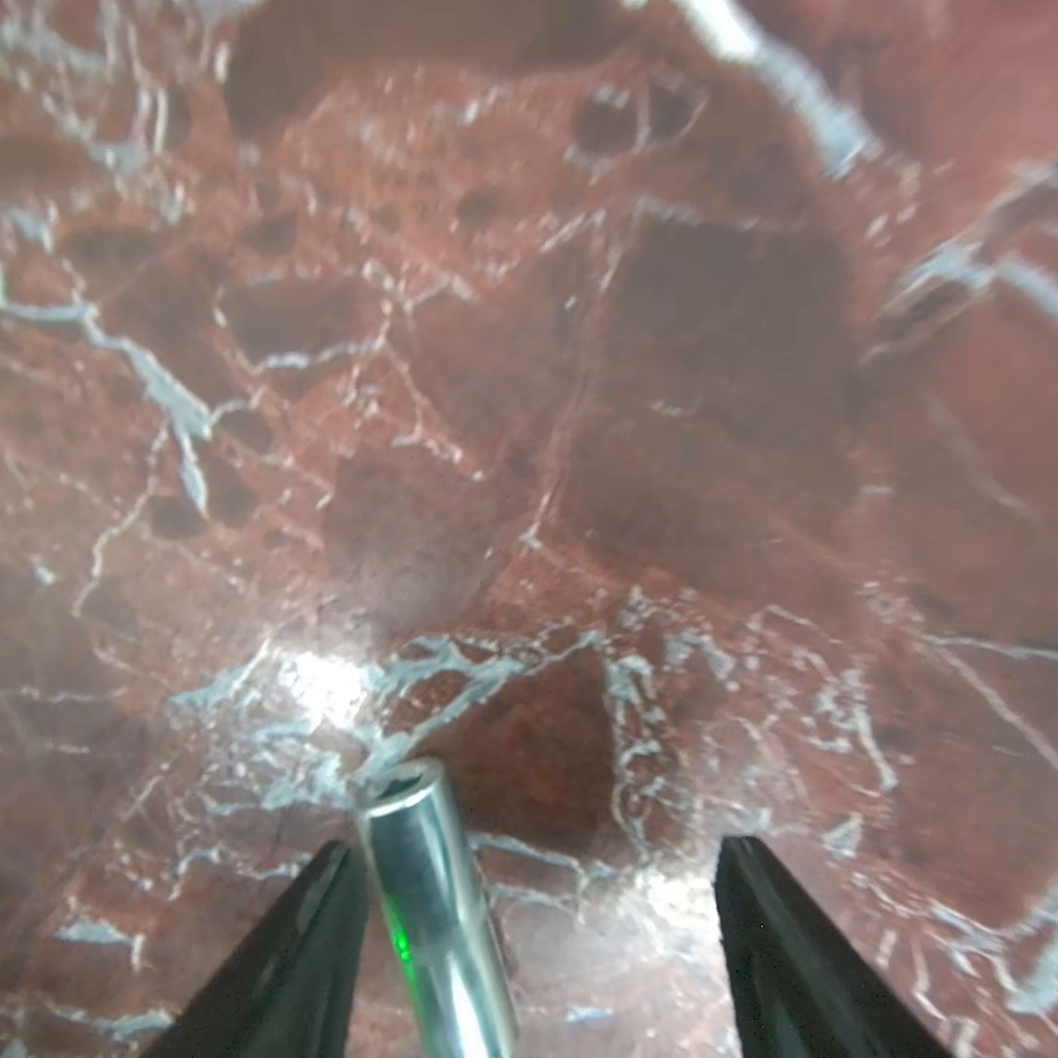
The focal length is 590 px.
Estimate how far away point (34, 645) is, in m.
0.110
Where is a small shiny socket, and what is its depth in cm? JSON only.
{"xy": [420, 861], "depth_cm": 11.0}
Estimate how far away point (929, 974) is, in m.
0.134
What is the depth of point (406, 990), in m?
0.118
